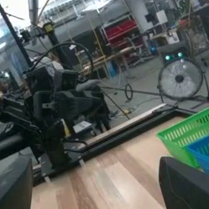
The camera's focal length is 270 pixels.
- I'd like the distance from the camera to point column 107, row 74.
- 14.0 feet.
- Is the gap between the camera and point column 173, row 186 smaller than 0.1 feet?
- No.
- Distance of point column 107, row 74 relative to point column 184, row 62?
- 3.9 feet.
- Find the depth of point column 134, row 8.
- 14.0 feet.
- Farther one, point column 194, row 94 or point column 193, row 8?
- Point column 193, row 8.
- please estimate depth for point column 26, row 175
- 0.3 feet.
